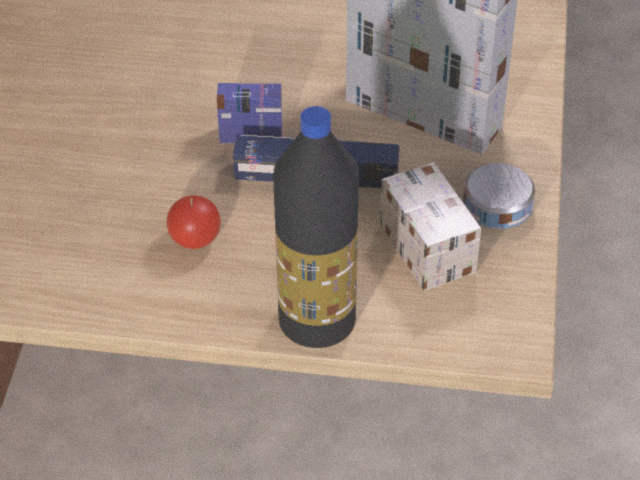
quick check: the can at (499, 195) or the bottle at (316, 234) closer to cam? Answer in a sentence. From the camera's viewpoint, the closer of the can at (499, 195) and the bottle at (316, 234) is the bottle.
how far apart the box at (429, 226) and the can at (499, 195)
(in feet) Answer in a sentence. Going straight from the box at (429, 226) to the can at (499, 195) covers 0.4 feet.
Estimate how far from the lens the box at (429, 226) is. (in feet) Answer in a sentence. The distance between the camera and the box at (429, 226) comes out to 5.5 feet.
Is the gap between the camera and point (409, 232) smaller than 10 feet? yes
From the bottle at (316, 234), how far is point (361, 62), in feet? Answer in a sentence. The bottle at (316, 234) and point (361, 62) sit about 1.4 feet from each other.
